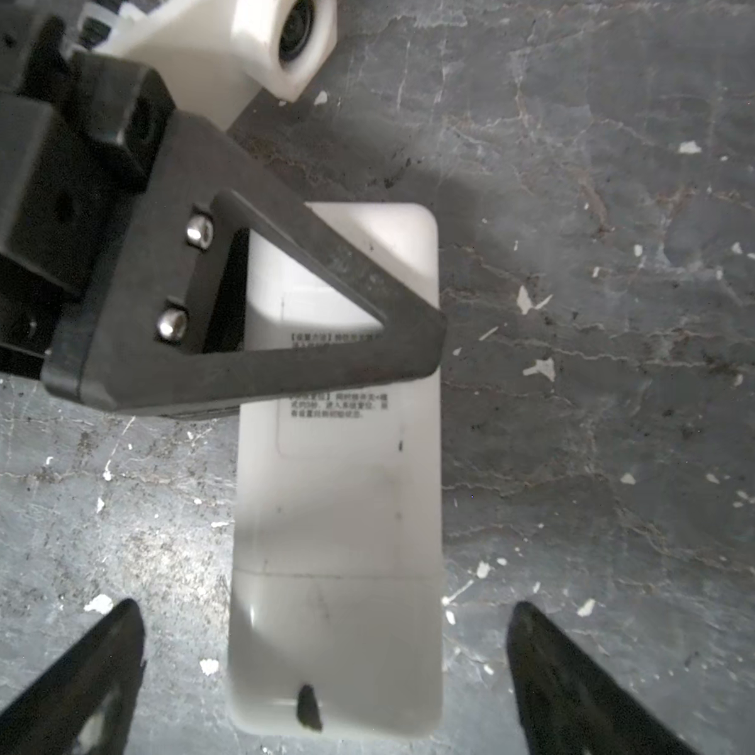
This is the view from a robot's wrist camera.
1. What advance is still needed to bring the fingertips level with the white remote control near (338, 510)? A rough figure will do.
18 millimeters
